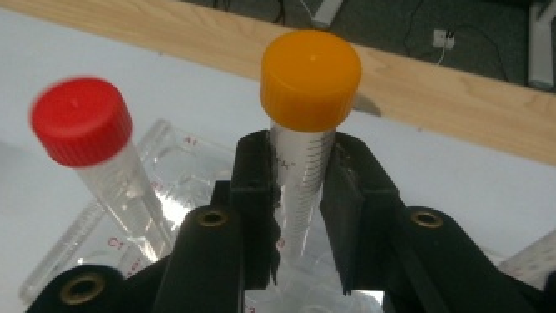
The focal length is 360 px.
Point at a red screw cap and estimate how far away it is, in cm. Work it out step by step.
Position in the image: (80, 117)
Opposite edges: (42, 140), (121, 101)
Apparent size = √((121 − 42)² + (140 − 101)²) = 88 px
Real size ≈ 1.9 cm
Depth = focal length × real size / apparent size = 360 × 1.9 / 88 = 7.8 cm
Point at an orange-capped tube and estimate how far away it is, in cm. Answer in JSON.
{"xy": [310, 77], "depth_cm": 6.6}
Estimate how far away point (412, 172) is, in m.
0.226
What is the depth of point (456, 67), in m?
1.202
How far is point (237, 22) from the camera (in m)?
0.347
